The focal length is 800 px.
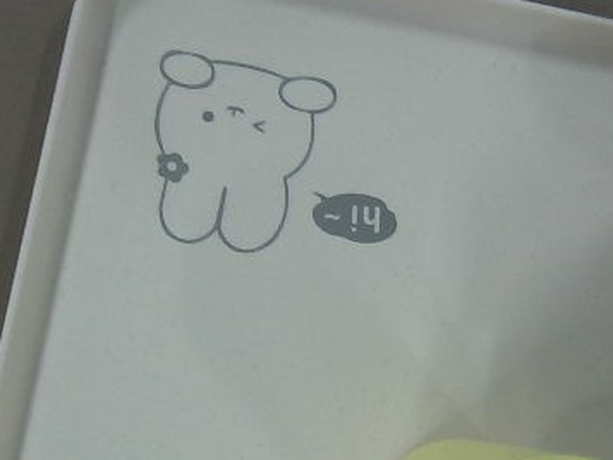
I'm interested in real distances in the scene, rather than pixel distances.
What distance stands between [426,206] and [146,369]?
0.108 m

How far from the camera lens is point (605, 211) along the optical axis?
0.912ft

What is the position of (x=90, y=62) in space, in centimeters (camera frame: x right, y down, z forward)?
(-7.1, -5.5, 26.1)

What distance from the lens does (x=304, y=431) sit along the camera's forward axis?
0.261m

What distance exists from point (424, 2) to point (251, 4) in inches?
2.27

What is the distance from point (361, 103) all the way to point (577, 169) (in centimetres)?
7.6

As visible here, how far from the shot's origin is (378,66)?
0.901ft

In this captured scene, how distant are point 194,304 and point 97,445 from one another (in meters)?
0.056

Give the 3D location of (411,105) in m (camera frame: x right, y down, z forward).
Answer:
(0.035, -0.042, 0.275)

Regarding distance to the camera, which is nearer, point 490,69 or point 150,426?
point 150,426

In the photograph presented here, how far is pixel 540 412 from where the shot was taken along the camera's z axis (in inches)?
10.65

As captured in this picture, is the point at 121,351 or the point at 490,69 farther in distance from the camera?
the point at 490,69

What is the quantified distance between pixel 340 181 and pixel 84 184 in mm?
85

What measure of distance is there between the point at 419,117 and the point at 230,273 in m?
0.083

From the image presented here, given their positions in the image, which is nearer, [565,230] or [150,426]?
[150,426]

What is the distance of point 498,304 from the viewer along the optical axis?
272 millimetres

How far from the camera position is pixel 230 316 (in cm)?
26.2

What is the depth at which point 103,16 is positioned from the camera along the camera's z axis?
26.1 cm

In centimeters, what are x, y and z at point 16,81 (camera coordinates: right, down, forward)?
(-9.6, -4.9, 26.2)

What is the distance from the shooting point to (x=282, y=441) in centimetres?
26.0

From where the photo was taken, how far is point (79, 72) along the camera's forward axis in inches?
10.12
